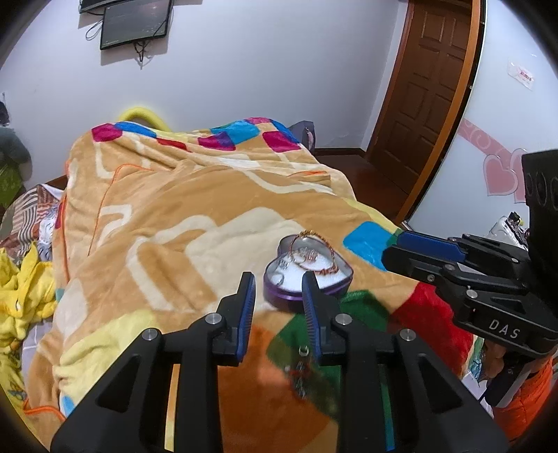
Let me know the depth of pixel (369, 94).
163.0 centimeters
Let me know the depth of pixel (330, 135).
180.4 centimeters
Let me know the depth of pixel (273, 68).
114.1 centimeters
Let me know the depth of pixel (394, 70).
138.6 centimeters
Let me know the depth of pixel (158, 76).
85.7 centimeters
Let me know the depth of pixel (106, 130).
39.7 centimeters
